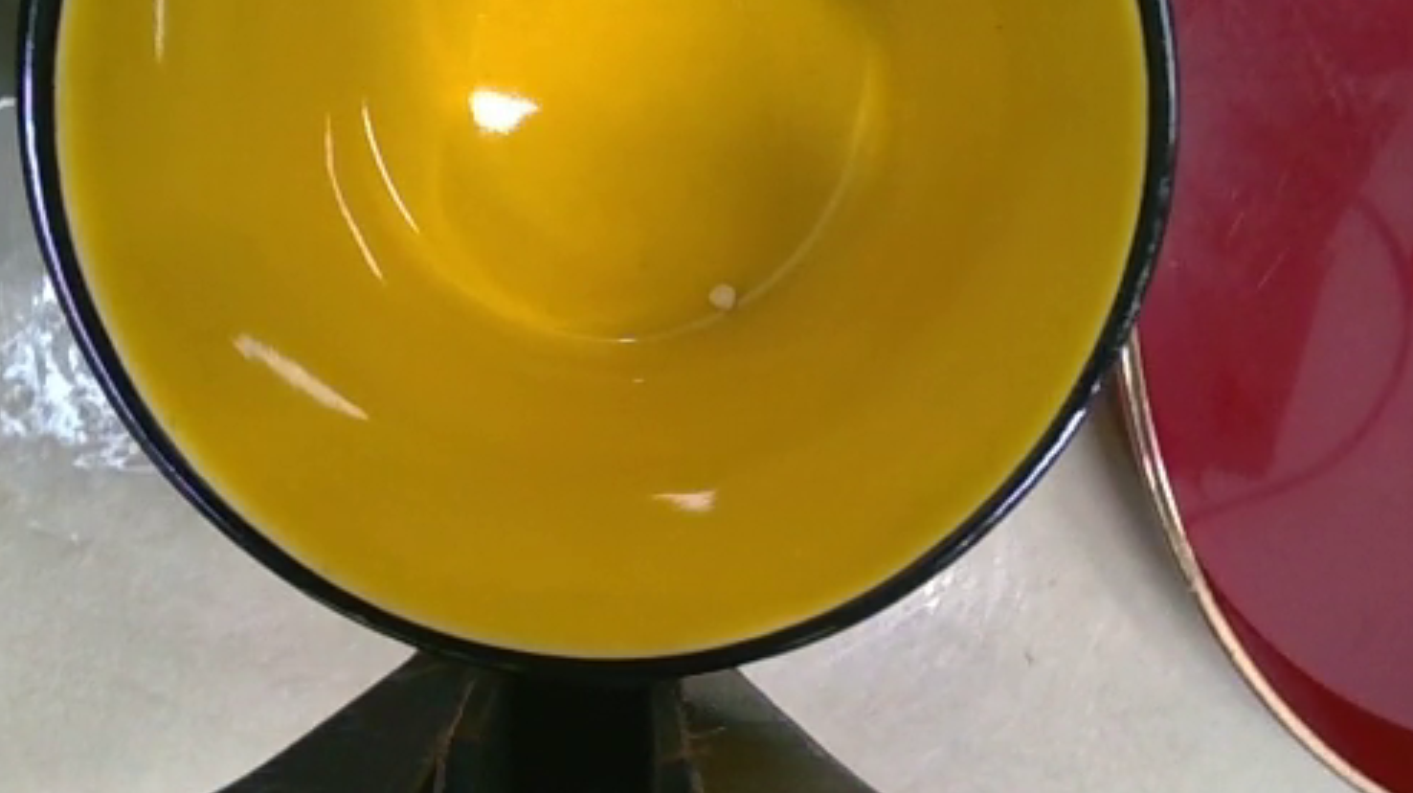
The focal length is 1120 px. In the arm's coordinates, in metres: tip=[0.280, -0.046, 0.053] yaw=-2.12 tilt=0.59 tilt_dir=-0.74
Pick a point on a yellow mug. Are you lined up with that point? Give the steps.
Yellow mug: at (593, 182)
Where the gripper would land: (591, 602)
Gap right in the picture ≈ 0.003 m
Gap up in the picture ≈ 0.053 m
Picture right, in the arm's axes = (cos(yaw), sin(yaw)) = (cos(-2.12), sin(-2.12)) = (-0.522, -0.853)
Picture up, in the arm's axes = (-sin(yaw), cos(yaw)) = (0.853, -0.522)
Move = gap right × picture right + gap up × picture up = 0.003 × (-0.522, -0.853) + 0.053 × (0.853, -0.522) = (0.044, -0.030) m
Goal = tip + move = (0.280, -0.046) + (0.044, -0.030) = (0.324, -0.076) m
Distance to move = √(0.044² + (-0.030)²) = 0.053 m
Lined up (within 0.02 m)? 0.053 ≥ 0.02, so no
